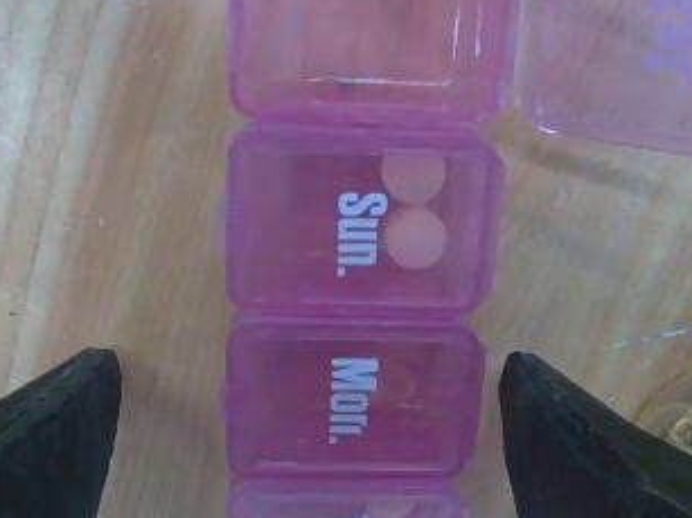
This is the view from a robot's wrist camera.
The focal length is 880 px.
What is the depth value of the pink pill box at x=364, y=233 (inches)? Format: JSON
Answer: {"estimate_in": 5.0}
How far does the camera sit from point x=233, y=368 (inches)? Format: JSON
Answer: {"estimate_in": 5.2}
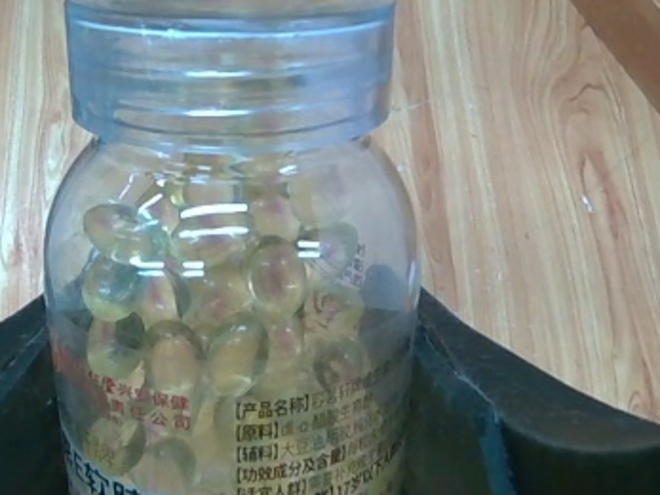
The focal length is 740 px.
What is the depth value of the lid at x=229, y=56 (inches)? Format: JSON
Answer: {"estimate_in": 2.8}
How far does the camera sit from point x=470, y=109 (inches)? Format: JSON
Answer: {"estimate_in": 16.0}
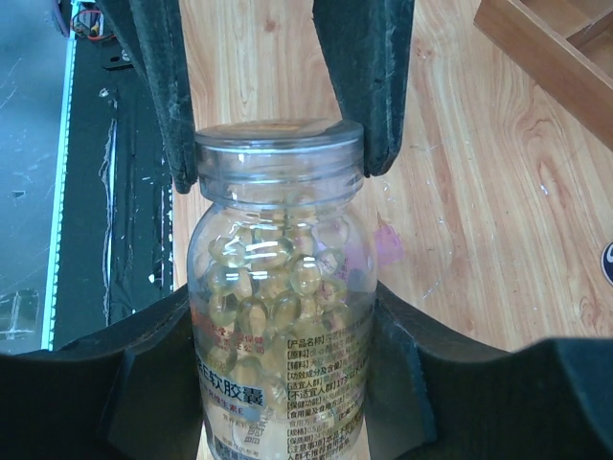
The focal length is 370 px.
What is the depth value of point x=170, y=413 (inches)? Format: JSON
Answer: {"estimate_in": 3.5}
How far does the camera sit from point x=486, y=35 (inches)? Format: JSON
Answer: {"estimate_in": 15.2}
